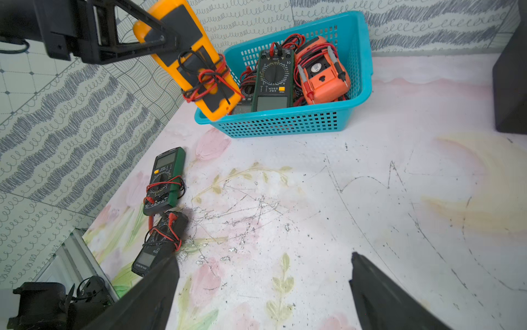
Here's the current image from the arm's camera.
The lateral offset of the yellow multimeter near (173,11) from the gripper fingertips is 0.10 metres left.
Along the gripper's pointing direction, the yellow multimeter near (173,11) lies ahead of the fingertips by 0.18 metres.
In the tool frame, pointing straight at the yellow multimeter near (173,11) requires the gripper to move up.
